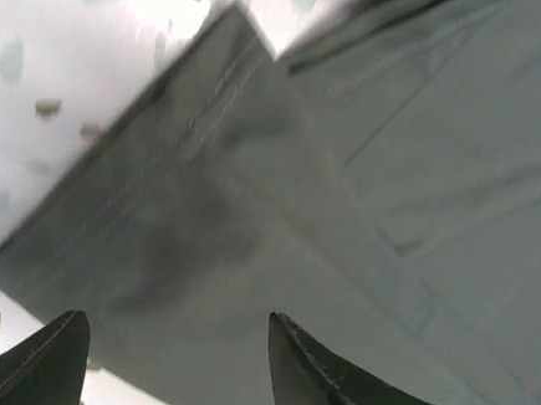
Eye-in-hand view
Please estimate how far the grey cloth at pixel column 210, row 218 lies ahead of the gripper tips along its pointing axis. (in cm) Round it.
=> 6 cm
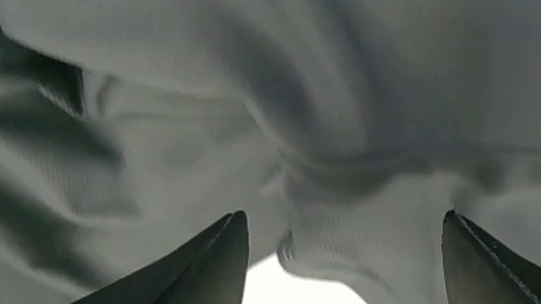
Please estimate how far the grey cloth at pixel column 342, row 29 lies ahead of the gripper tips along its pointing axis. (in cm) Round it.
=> 5 cm
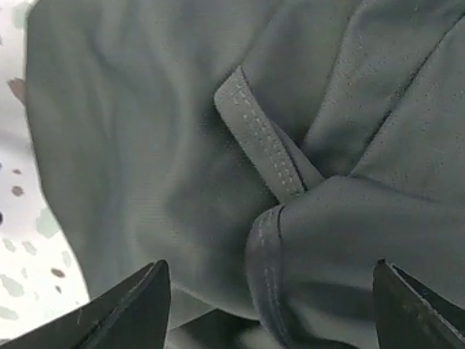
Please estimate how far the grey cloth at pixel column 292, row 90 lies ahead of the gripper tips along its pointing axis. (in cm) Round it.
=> 5 cm
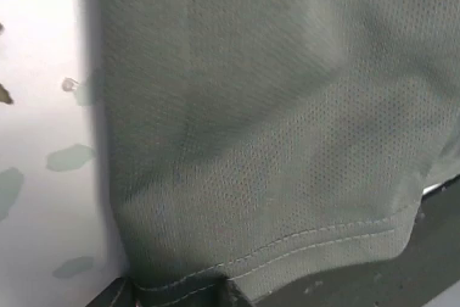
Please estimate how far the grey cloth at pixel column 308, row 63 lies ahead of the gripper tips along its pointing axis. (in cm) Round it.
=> 3 cm
